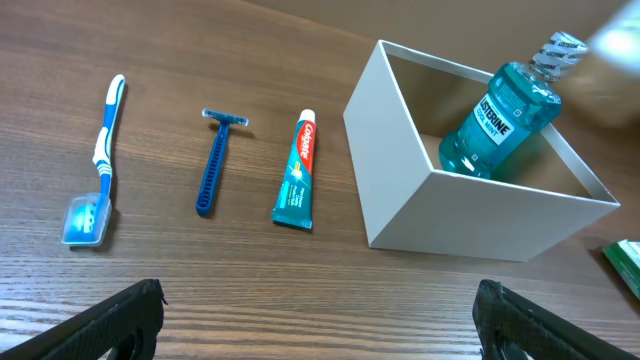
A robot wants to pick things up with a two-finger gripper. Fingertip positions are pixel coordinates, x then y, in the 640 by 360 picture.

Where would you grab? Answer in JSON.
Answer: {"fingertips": [[275, 159], [319, 169]]}

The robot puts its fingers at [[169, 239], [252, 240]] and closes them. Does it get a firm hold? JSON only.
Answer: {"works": false, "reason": "misses"}

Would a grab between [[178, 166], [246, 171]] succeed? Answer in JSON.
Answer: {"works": true}

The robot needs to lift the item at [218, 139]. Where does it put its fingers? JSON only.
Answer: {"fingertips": [[195, 161], [234, 164]]}

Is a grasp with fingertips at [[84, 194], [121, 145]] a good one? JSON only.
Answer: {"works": false, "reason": "slips"}

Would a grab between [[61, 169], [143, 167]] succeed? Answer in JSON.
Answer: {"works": true}

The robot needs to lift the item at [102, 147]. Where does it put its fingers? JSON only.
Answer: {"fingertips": [[82, 154], [127, 157]]}

